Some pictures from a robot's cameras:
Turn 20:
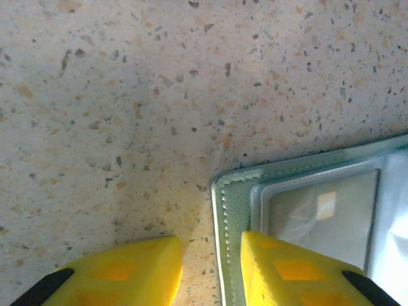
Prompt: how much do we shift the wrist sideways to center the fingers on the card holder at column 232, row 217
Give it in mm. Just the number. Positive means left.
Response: -10

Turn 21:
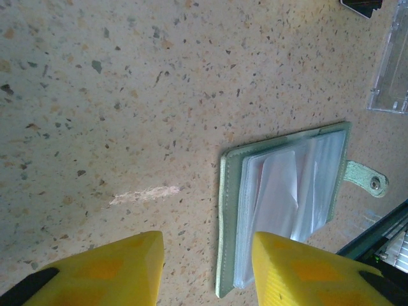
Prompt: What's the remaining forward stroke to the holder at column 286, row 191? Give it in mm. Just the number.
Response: 72

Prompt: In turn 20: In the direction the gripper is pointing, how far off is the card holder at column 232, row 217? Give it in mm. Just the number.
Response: 5

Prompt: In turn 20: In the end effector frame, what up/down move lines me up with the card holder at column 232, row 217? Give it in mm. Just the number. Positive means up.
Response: 8

